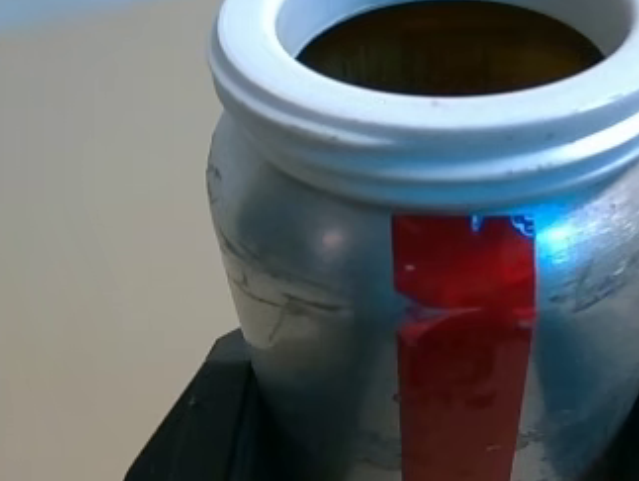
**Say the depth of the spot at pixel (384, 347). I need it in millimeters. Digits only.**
75

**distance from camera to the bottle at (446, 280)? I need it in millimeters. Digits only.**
71

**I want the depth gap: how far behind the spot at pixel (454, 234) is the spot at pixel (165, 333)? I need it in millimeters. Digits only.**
256

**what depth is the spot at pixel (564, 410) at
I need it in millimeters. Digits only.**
81

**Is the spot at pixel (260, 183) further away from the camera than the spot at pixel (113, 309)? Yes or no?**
No.

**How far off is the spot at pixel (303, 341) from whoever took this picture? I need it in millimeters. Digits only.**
80

